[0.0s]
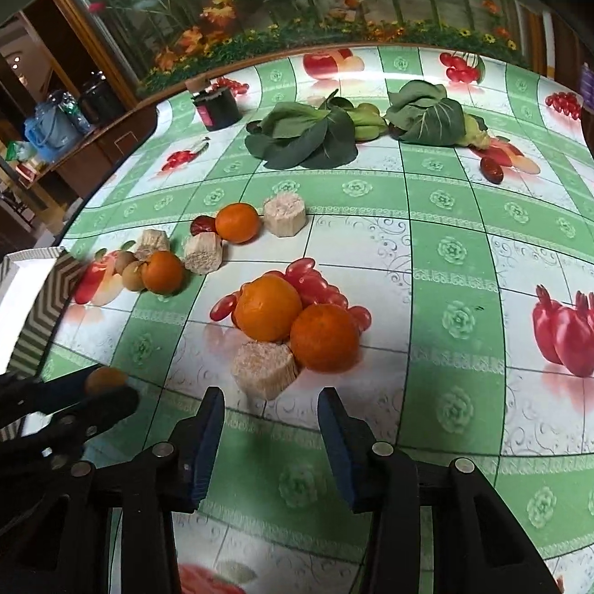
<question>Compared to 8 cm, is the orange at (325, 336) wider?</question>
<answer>no</answer>
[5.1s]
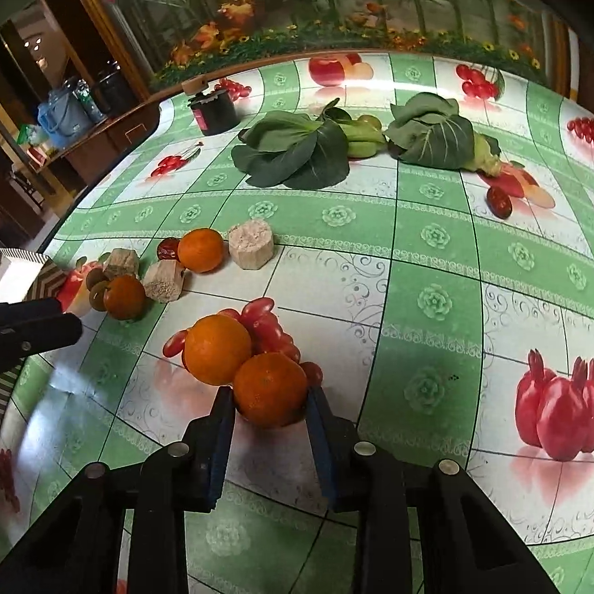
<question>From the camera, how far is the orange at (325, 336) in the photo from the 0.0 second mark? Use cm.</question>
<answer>12.1 cm</answer>
